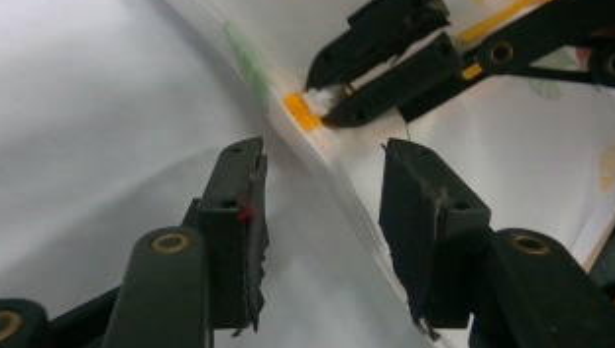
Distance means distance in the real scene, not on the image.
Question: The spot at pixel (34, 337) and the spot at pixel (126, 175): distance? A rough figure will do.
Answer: Roughly 7 centimeters in a straight line.

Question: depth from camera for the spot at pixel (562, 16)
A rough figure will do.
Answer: Around 9 centimeters.

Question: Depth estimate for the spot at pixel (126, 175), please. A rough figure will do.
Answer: Roughly 12 centimeters from the viewpoint.

